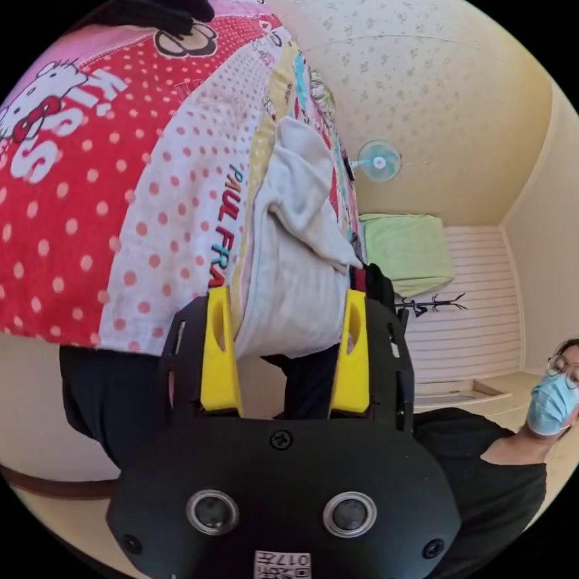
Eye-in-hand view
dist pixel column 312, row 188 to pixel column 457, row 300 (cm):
258.5
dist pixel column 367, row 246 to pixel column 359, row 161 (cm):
102.8
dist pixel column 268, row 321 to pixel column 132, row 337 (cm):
13.2
